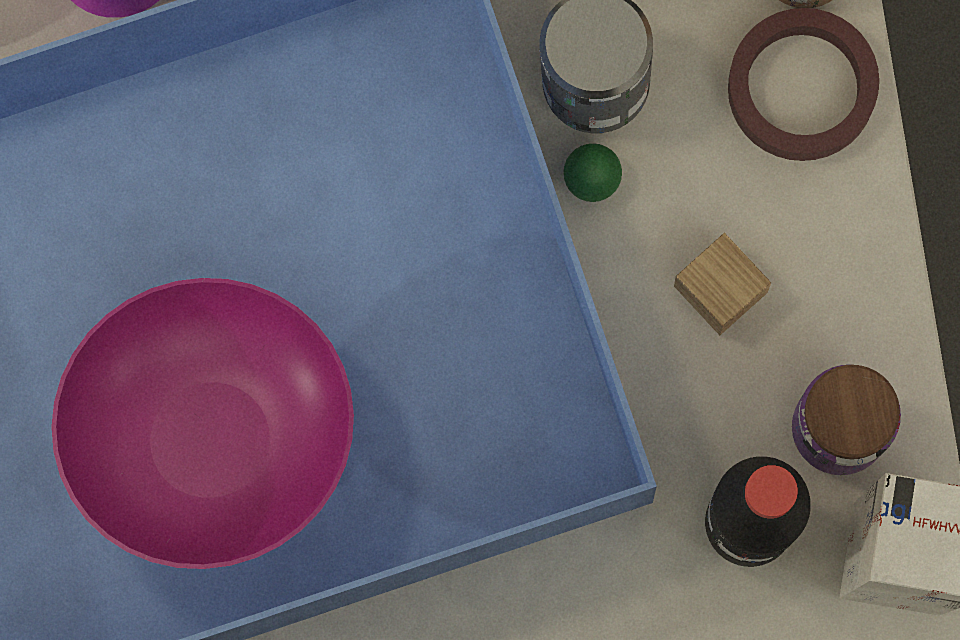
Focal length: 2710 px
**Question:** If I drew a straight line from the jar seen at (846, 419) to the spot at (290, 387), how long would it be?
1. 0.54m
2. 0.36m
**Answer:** 2. 0.36m

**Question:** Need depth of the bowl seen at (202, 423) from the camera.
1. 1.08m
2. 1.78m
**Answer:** 2. 1.78m

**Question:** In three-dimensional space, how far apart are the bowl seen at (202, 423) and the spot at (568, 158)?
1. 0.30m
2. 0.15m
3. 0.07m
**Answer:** 1. 0.30m

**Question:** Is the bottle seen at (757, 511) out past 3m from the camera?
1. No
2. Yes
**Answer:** 1. No

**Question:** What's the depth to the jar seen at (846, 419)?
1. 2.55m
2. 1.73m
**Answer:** 2. 1.73m

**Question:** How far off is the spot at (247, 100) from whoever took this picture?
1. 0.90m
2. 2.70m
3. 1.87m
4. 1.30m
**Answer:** 3. 1.87m

